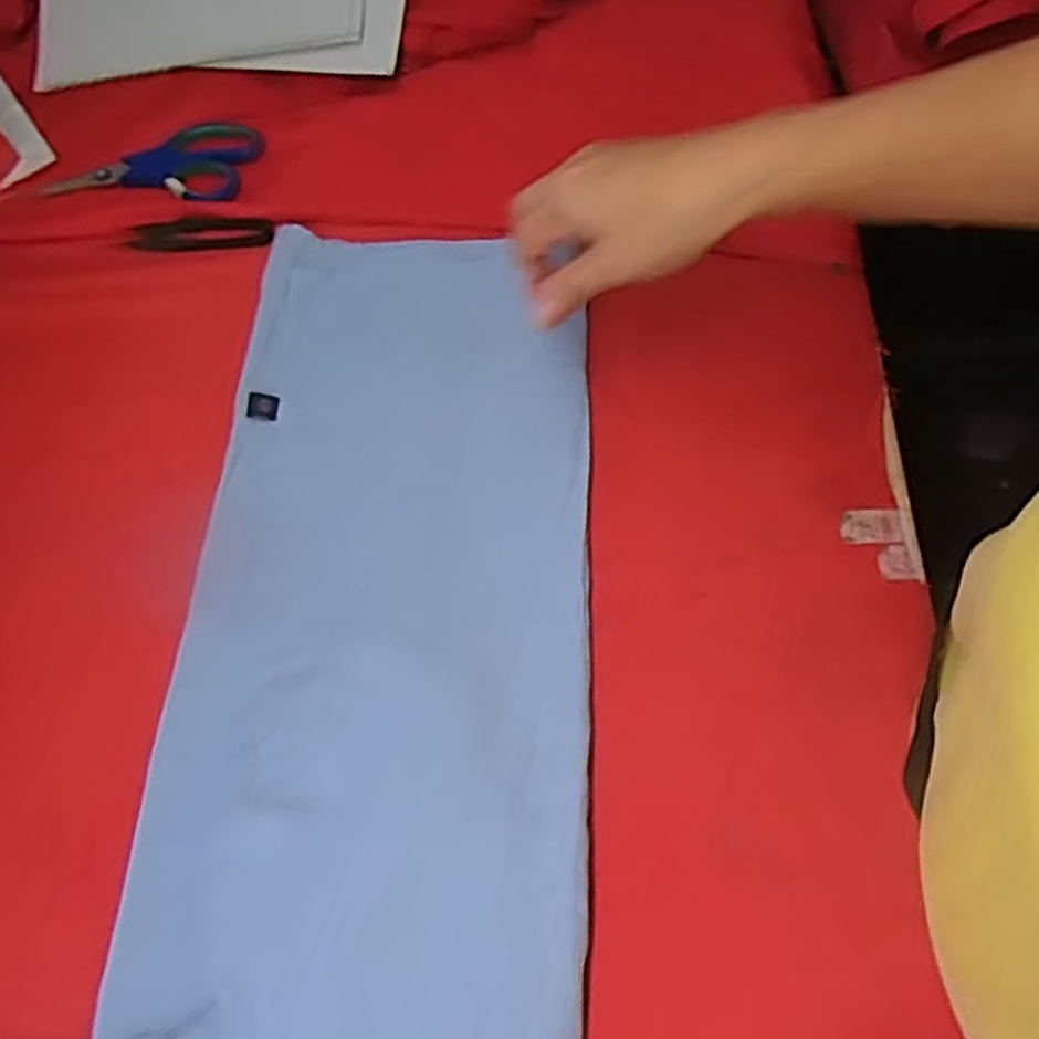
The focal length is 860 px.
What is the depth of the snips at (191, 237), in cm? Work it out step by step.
Opposite edges: (126, 238), (276, 230)
Real size ≈ 9.9 cm
Size in pixels = sqrt((276 - 126)^2 + (238 - 230)^2) = 150 px
Distance from the camera = focal length * real size / size in pixels = 860 * 9.9 / 150 = 56.8 cm
